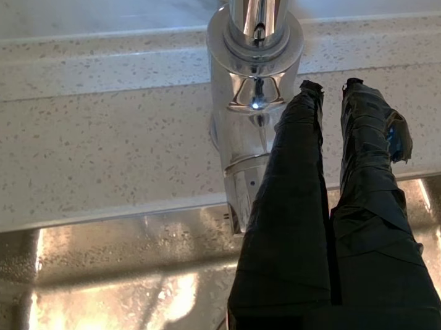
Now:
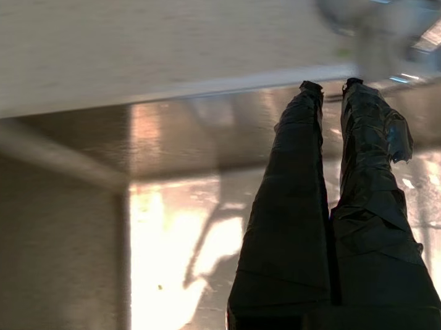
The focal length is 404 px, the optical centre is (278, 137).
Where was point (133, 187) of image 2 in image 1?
[33, 295]
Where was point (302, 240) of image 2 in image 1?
on the gripper
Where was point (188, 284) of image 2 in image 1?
out of view
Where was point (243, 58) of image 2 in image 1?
[136, 187]
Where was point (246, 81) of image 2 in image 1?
[138, 210]
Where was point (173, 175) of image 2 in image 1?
[81, 280]
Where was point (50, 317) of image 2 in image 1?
out of view
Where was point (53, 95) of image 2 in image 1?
out of view
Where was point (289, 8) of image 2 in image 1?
[184, 136]
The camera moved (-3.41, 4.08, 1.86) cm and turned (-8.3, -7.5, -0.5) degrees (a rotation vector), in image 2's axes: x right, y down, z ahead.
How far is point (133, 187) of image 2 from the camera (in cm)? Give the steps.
Match in image 1: (33, 295)
Lens distortion: small
With the camera's turn undone = (33, 295) rotated by (8.3, 7.5, 0.5) degrees = (108, 221)
Disparity in y = 221 − 187 = 34 px
Pixels from centre = 221 − 137 = 84 px
Depth = (focal length × move down − pixels from centre × move ahead) / disparity = (404 × 4.08 − 84 × 1.86) / 34 = (1648.32 − 156.24) / 34 = 1492.08 / 34 = 43.9 cm
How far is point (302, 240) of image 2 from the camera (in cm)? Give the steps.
Match in image 1: it moves with the camera, so can't triangulate
Depth by eye ≈ 8.1 cm
